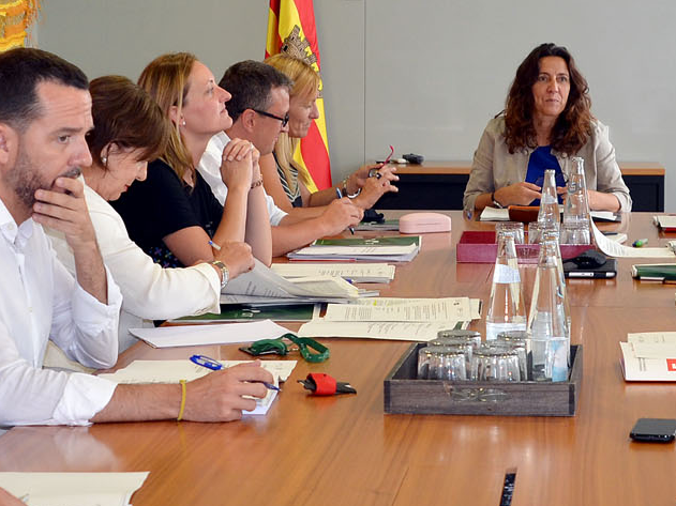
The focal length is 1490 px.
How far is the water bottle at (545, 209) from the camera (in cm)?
364.9
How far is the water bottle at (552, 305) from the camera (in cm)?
243.2
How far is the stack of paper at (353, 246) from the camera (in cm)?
409.4
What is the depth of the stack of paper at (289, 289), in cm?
326.8
